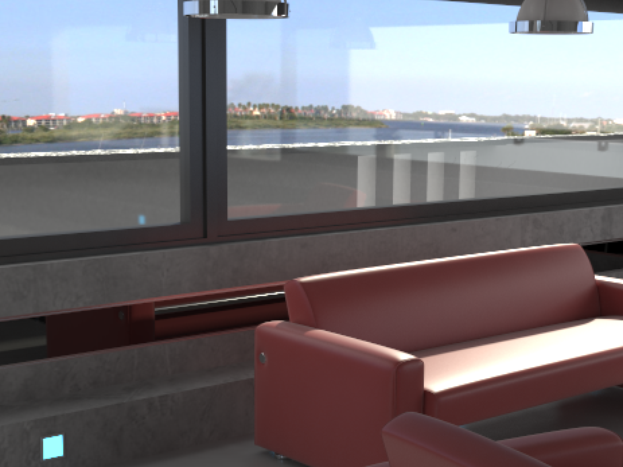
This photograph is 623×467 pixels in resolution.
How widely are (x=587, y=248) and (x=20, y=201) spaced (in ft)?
14.1

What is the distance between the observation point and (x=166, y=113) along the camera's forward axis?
6.32 metres

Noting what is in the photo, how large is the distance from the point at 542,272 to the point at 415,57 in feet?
5.16

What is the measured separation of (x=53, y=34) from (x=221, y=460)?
2.23m

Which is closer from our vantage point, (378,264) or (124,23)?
(124,23)

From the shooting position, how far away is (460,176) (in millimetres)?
7798

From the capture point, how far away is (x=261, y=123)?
672cm

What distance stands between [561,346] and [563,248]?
122 centimetres

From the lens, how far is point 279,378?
574 centimetres

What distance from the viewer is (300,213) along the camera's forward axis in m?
6.96

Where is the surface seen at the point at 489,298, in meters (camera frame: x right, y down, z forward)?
(0.99, 0.36, 6.58)

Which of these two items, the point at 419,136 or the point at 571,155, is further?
the point at 571,155

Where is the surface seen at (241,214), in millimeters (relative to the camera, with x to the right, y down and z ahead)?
(-390, -103, 6699)

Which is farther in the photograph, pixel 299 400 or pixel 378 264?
pixel 378 264

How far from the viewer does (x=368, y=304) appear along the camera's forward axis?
6.03 metres

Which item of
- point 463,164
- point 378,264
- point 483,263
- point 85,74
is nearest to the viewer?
point 85,74

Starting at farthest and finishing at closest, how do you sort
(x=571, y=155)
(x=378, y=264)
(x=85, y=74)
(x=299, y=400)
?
1. (x=571, y=155)
2. (x=378, y=264)
3. (x=85, y=74)
4. (x=299, y=400)

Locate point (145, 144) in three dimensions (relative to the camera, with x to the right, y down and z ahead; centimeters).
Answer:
(-86, -46, 626)

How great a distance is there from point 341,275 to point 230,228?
2.76 ft

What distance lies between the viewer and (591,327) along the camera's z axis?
6.60 m

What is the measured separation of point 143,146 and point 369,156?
62.6 inches

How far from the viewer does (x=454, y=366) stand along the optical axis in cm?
563

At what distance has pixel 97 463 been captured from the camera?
18.8 feet
